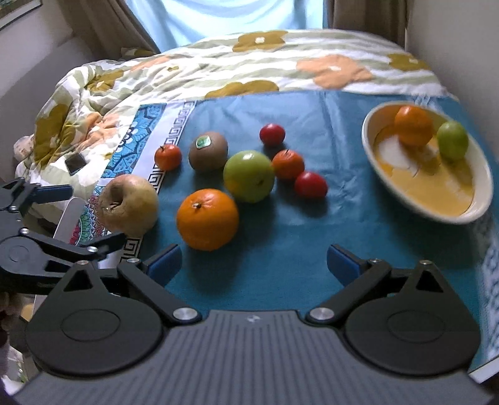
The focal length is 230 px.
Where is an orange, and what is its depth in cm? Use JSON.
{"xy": [206, 215], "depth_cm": 20.2}
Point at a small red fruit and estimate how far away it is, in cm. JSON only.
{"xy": [311, 184], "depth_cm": 23.5}
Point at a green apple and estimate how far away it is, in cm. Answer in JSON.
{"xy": [248, 172], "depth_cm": 22.8}
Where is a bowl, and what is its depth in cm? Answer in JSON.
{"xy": [380, 117], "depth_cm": 27.4}
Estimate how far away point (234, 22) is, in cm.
125.2
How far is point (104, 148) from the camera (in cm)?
71.9
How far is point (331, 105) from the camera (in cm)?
33.9
